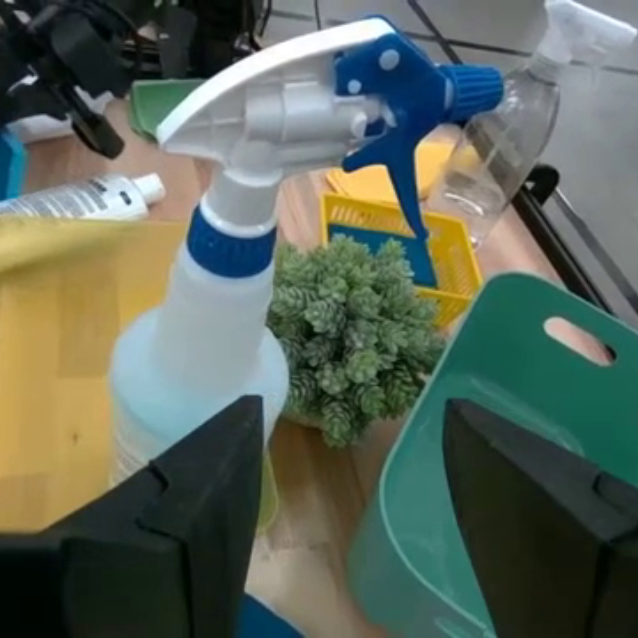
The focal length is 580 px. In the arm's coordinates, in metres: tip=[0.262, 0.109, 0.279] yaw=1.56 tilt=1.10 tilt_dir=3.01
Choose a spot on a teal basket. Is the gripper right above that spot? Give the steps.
Teal basket: pixel (622, 408)
Spot straight below the gripper: below the image
Error right in the image ≈ 0.311 m
Error up in the image ≈ 0.200 m
Image right, in the arm's axes = (cos(yaw), sin(yaw)) = (cos(1.56), sin(1.56)) = (0.011, 1.000)
Image up, in the arm's axes = (-sin(yaw), cos(yaw)) = (-1.000, 0.011)
Move = error right × image right + error up × image up = 0.311 × (0.011, 1.000) + 0.200 × (-1.000, 0.011) = (-0.197, 0.313) m
New position = tip + move = (0.262, 0.109) + (-0.197, 0.313) = (0.065, 0.422) m
Distance to move = √((-0.197)² + 0.313²) = 0.370 m
Lined up (within 0.02 m)? 0.370 ≥ 0.02, so no
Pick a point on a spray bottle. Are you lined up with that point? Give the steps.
Spray bottle: pixel (339, 96)
Spot straight below the gripper: below the image
Error right in the image ≈ -0.002 m
Error up in the image ≈ 0.109 m
Image right, in the arm's axes = (cos(yaw), sin(yaw)) = (cos(1.56), sin(1.56)) = (0.011, 1.000)
Image up, in the arm's axes = (-sin(yaw), cos(yaw)) = (-1.000, 0.011)
Move = error right × image right + error up × image up = -0.002 × (0.011, 1.000) + 0.109 × (-1.000, 0.011) = (-0.109, -0.001) m
New position = tip + move = (0.262, 0.109) + (-0.109, -0.001) = (0.153, 0.108) m
Distance to move = √((-0.109)² + (-0.001)²) = 0.109 m
Lined up (within 0.02 m)? 0.109 ≥ 0.02, so no
